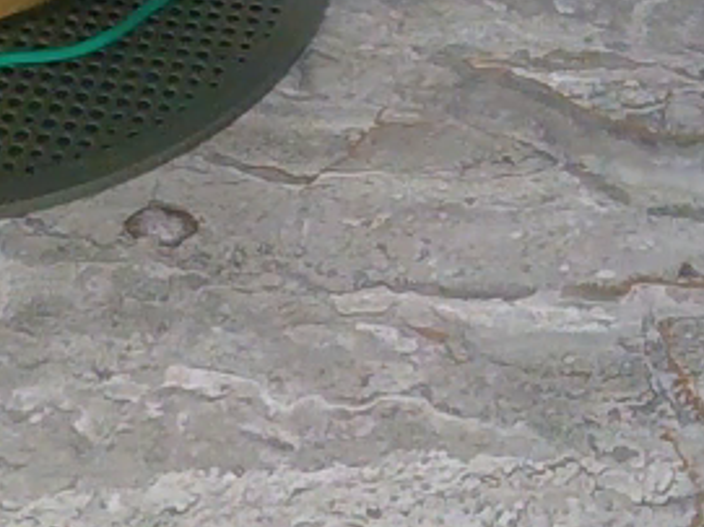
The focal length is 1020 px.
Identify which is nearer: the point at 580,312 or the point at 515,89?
the point at 580,312

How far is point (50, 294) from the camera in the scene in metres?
0.186

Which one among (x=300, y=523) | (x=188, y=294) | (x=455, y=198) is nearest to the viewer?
(x=300, y=523)

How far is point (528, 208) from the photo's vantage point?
21.3cm

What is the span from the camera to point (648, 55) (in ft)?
0.808

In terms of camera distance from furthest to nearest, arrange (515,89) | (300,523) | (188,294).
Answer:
1. (515,89)
2. (188,294)
3. (300,523)

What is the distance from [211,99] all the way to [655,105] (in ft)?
0.324

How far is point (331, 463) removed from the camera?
0.173 m

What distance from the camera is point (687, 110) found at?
23.6 centimetres

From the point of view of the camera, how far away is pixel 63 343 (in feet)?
0.591

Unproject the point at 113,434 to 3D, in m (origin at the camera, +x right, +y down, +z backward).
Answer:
(-0.041, 0.030, -0.171)

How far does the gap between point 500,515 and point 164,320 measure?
68 mm

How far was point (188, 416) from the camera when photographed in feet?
0.573

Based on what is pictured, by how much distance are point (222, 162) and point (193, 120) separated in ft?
0.037

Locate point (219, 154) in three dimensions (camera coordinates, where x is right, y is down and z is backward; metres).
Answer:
(-0.028, -0.023, -0.213)

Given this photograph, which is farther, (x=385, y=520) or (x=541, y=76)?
(x=541, y=76)

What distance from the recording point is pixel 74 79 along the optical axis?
0.712 feet

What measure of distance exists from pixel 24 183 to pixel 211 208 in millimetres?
38

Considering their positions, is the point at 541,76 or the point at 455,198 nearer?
the point at 455,198

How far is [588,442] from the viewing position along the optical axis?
0.596 ft

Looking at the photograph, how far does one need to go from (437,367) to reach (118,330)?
0.058 m

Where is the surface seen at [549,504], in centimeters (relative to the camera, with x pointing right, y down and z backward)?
(3.2, 4.0, -17.3)

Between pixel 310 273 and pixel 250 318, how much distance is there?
0.015 metres
